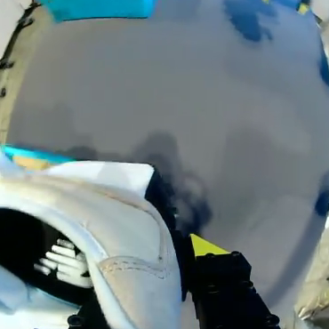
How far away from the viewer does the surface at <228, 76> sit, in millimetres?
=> Approx. 404 mm.
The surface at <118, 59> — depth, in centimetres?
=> Approx. 39.6 cm.
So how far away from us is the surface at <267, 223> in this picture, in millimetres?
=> Approx. 407 mm.
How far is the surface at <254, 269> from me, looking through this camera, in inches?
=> Approx. 16.0 in.
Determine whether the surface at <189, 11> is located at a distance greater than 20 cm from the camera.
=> Yes.
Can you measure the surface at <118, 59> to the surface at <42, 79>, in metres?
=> Approx. 0.220 m.
